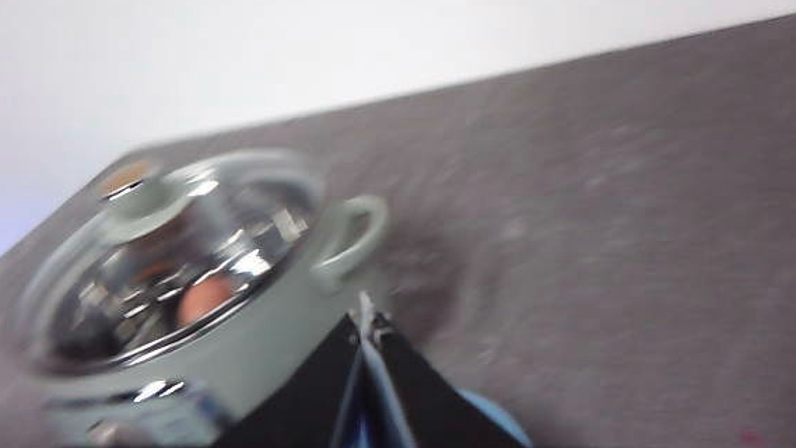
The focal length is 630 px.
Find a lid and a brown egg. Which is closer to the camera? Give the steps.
Lid: pixel (147, 298), depth ≈ 51.9 cm
Brown egg: pixel (211, 291), depth ≈ 46.6 cm
Comparison: 46.6 < 51.9
Answer: brown egg
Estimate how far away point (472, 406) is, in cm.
8.9
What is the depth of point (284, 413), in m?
0.087
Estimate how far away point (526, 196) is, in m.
0.574
